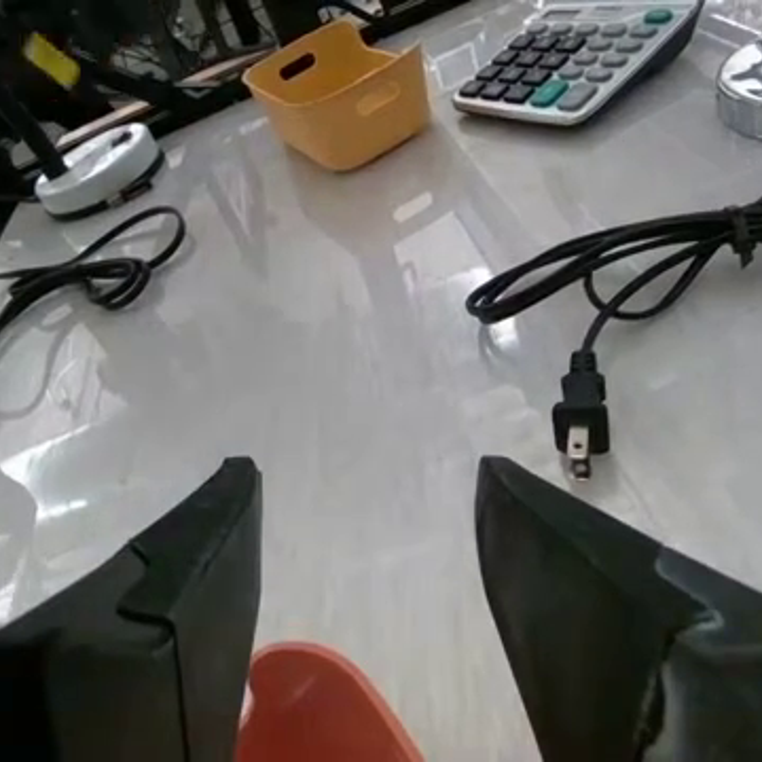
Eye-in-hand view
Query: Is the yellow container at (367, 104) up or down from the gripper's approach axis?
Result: up
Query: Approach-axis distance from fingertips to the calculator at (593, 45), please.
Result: 40.2 centimeters
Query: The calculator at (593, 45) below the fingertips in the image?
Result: no
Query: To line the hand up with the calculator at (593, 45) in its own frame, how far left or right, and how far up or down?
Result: 16.9 centimeters right; 10.2 centimeters up
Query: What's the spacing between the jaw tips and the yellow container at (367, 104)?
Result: 41.3 centimeters
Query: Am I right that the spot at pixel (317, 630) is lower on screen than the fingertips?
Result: yes
